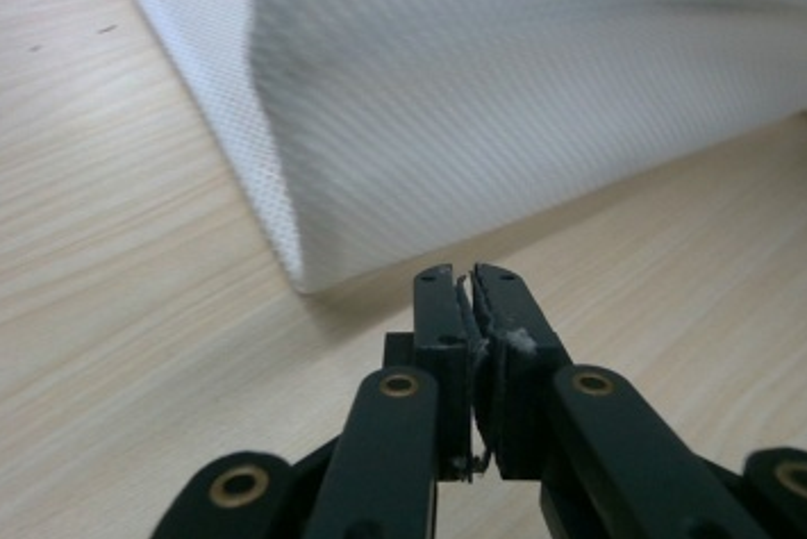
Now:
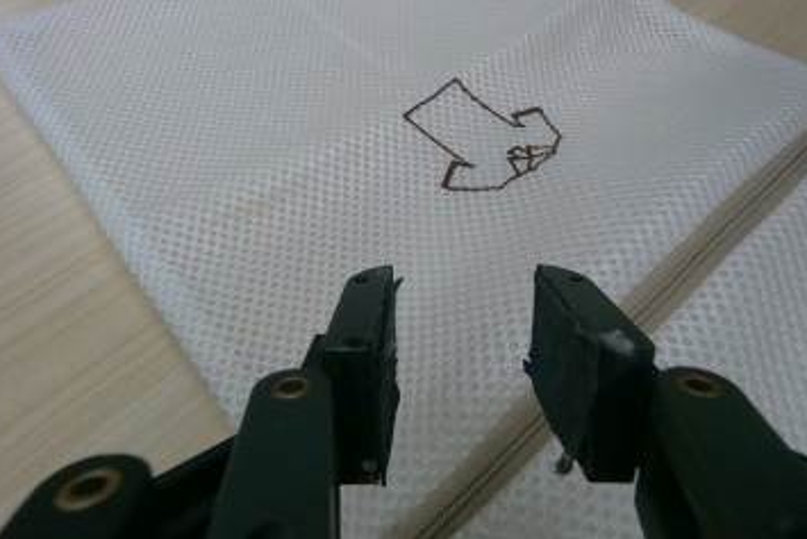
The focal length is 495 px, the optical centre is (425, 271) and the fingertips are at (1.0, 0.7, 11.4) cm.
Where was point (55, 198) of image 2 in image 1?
[182, 128]
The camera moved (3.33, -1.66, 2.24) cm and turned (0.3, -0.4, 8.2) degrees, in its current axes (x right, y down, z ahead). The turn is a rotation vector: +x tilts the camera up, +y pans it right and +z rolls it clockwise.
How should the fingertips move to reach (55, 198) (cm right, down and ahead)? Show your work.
In image 1: (182, 128)
Lens distortion: small
Without the rotation = (182, 128) rotated by (-0.3, 0.4, -8.2) degrees = (169, 167)
Disparity in x = 169 - 55 = 114 px
Pixels from centre = 169 - 425 = -256 px
Depth = (focal length * move right - pixels from centre * move ahead) / disparity = (495 * 3.33 - (-256) * 2.24) / 114 = (1648.35 - (-573.44)) / 114 = 2221.79 / 114 = 19.5 cm
Right of the camera = (x - centre x) * depth / focal length = (55 - 425) * 19.5 / 495 = -14.6 cm
Down from the camera = (y - centre y) * depth / focal length = (198 - 271) * 19.5 / 495 = -2.9 cm
Offset = (right, down, depth) - fingertips = (-14.6, -2.9, 19.5) - (1.0, 0.7, 11.4) = (-15.6, -3.6, 8.1) cm
Between the fingers? no
